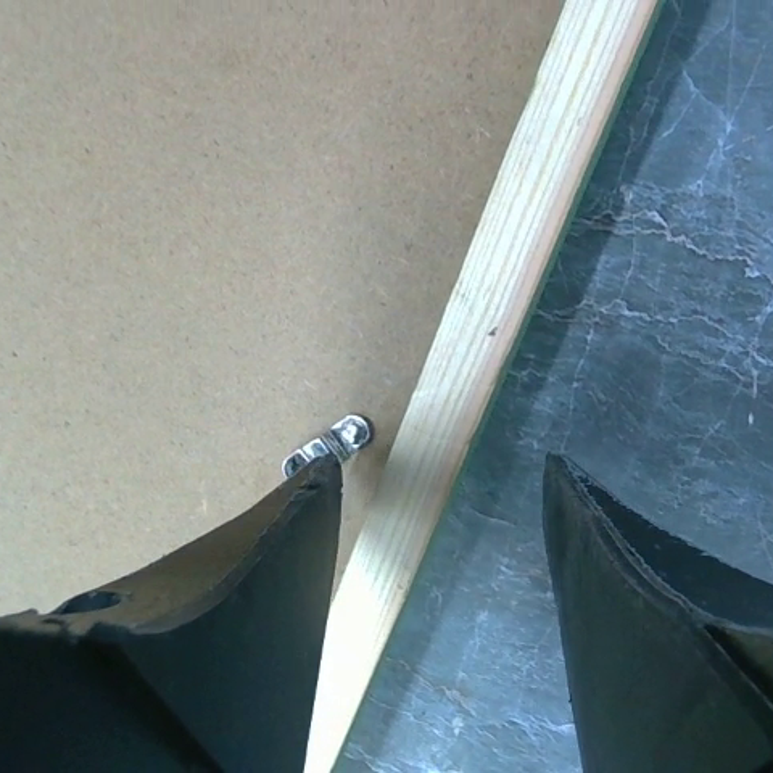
Operator: How far ahead along the tool axis is the hardboard at <124, 210> from the TCP? Give it in centimetres. Digits only.
Robot: 5.4
Operator: How far ahead along the tool axis is the small metal clip from the TCP? Give it in centimetres. Digits only.
Robot: 1.3
Operator: The small metal clip: left or right of the hand?
Robot: left
Operator: I'm aiming for the hardboard at <124, 210>: left or right from here?
Robot: left
